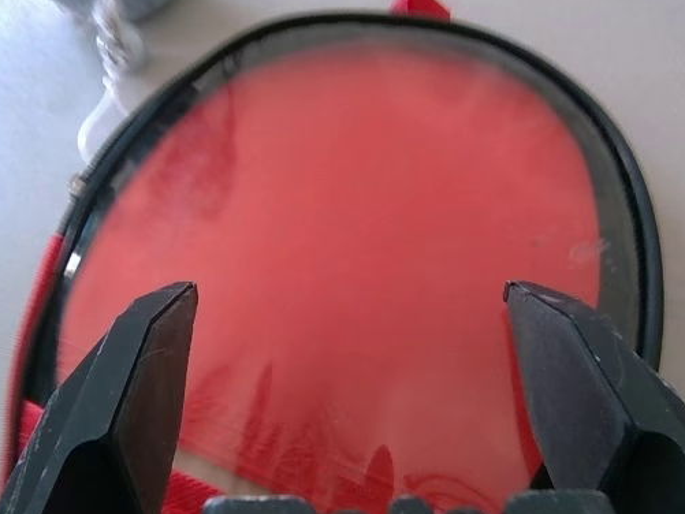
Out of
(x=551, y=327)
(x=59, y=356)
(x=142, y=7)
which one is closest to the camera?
(x=551, y=327)

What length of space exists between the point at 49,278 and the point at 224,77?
0.090 metres

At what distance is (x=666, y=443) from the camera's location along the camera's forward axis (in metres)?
0.075

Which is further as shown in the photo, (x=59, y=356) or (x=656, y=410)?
(x=59, y=356)

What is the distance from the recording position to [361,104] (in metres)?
0.178

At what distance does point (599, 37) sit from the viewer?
0.182 m

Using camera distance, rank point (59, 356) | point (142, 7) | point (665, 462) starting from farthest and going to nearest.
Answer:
point (142, 7)
point (59, 356)
point (665, 462)

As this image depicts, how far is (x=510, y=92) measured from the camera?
171 millimetres

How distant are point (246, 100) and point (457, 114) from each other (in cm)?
6.9

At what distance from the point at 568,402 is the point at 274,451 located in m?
0.069

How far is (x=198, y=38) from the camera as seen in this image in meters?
0.223

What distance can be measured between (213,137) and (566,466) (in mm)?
138

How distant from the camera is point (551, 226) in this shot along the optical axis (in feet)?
0.494

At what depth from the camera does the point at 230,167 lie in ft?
0.554

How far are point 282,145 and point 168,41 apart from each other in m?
0.096

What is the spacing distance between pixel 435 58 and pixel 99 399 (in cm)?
15.3

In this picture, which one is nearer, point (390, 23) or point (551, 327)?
point (551, 327)

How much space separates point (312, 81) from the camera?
18.4 centimetres

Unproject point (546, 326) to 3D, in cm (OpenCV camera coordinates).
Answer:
(3.9, 1.3, 10.6)

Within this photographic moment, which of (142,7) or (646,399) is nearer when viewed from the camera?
(646,399)

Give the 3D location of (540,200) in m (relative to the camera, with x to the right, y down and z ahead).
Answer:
(0.055, -0.016, 0.154)

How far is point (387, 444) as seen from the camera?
0.412 ft

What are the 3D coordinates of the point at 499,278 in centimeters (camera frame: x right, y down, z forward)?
(4.0, 0.6, 14.2)
